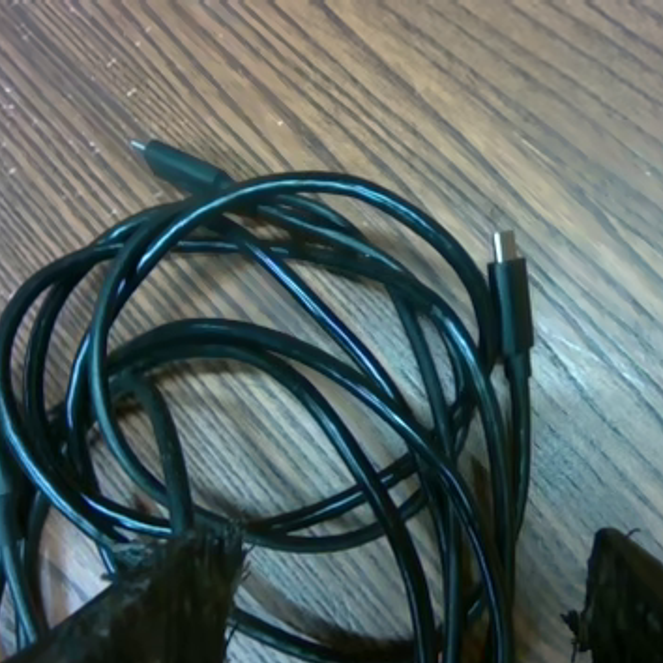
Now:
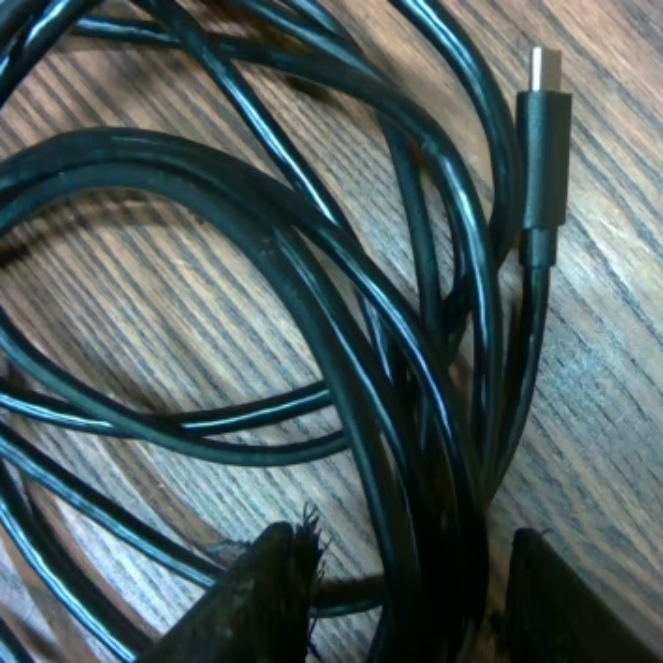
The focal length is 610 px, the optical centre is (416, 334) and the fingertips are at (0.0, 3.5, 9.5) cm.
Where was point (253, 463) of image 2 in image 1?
[323, 550]
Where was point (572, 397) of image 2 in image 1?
[547, 472]
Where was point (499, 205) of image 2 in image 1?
[482, 335]
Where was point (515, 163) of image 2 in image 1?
[493, 305]
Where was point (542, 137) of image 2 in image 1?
[510, 286]
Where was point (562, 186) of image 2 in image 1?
[528, 318]
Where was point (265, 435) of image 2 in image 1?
[329, 527]
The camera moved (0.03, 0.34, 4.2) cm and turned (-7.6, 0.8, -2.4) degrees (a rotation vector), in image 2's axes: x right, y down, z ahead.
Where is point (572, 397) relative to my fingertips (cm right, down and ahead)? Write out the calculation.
Same point in image 1: (547, 472)
Lens distortion: small
Corrected for the turn = (547, 472) rotated by (7.6, -0.8, 2.4) degrees = (531, 394)
Shift in x = 531 - 572 = -41 px
Pixels from centre = 531 - 416 = 115 px
Depth = (focal length * move right - pixels from centre * move ahead) / shift = (610 * 0.03 - 115 * 4.2) / (-41) = (18.3 - 483) / (-41) = -464.7 / (-41) = 11.3 cm
Right of the camera = (x - centre x) * depth / focal length = (572 - 416) * 11.3 / 610 = 2.9 cm
Down from the camera = (y - centre y) * depth / focal length = (397 - 334) * 11.3 / 610 = 1.2 cm
Offset = (right, down, depth) - fingertips = (2.9, 1.2, 11.3) - (0.0, 3.5, 9.5) = (2.9, -2.3, 1.8) cm
If I closed now, would that point be between the fingertips? no
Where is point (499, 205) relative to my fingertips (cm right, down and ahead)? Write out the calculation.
Same point in image 1: (482, 335)
Lens distortion: small
Corrected for the turn = (482, 335) rotated by (7.6, -0.8, 2.4) degrees = (476, 256)
Shift in y = 256 - 205 = 51 px
Pixels from centre = 256 - 334 = -78 px
Depth = (focal length * move down - pixels from centre * move ahead) / shift = (610 * 0.34 - (-78) * 4.2) / 51 = (207.4 - (-327.6)) / 51 = 535 / 51 = 10.5 cm
Right of the camera = (x - centre x) * depth / focal length = (499 - 416) * 10.5 / 610 = 1.4 cm
Down from the camera = (y - centre y) * depth / focal length = (205 - 334) * 10.5 / 610 = -2.2 cm
Offset = (right, down, depth) - fingertips = (1.4, -2.2, 10.5) - (0.0, 3.5, 9.5) = (1.4, -5.7, 1.0) cm
If I closed now, would that point be between the fingertips? no
